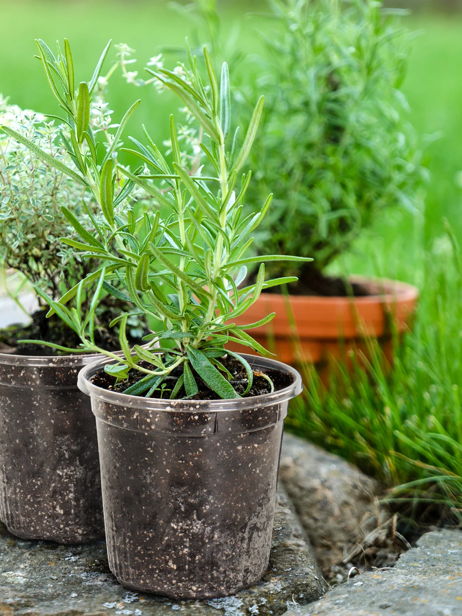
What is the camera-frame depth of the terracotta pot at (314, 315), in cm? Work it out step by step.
Edge pixels: (234, 320), (417, 297)
Physical size parallel to the image plane ~ 12.0 cm
Size in the image = sqrt((417 - 234)**2 + (320 - 297)**2) = 184 px
Focal length ~ 2120 px
Distance = focal length * physical size / size in the image = 2120 * 12.0 / 184 = 138.3 cm
